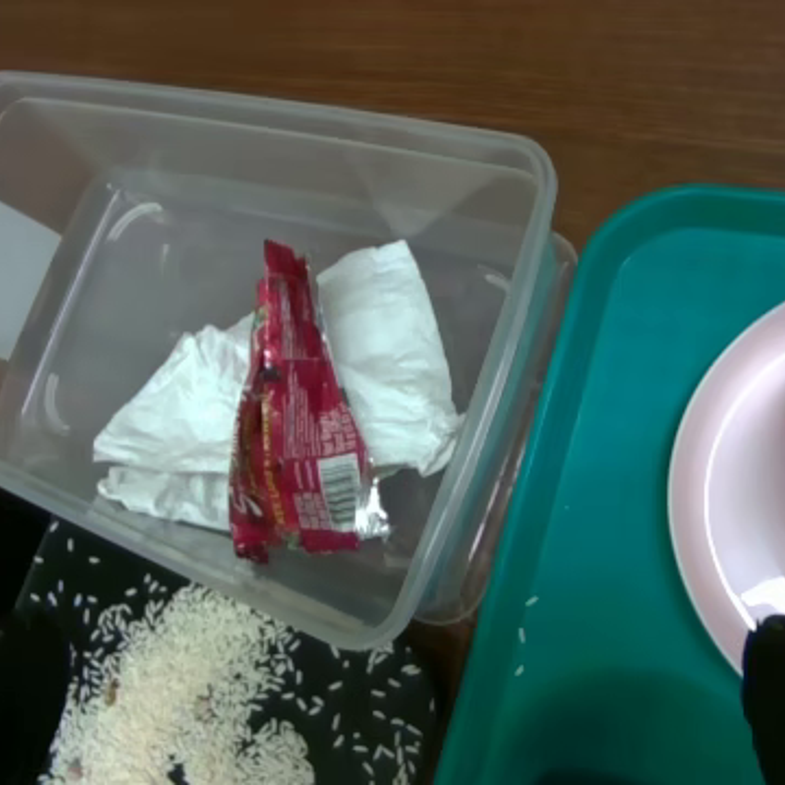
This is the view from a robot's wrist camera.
Give the lateral move that would center the gripper on the plate at pixel (759, 568). Report lengths in inches. Count right as positive. +5.4
How far forward is the red wrapper at pixel (299, 478), measured from the fingertips along where the gripper points in inches? 7.2
What's the fingertip-to-target distance if the target is the white napkin at pixel (168, 435) in inches? 9.7
Which way, and how far, should the hand shift sideways to be centered on the red wrapper at pixel (299, 478) in inches? Count right as positive. -1.8
How far must I push the gripper forward so the fingertips line up with the plate at pixel (759, 568) in inches? 5.8
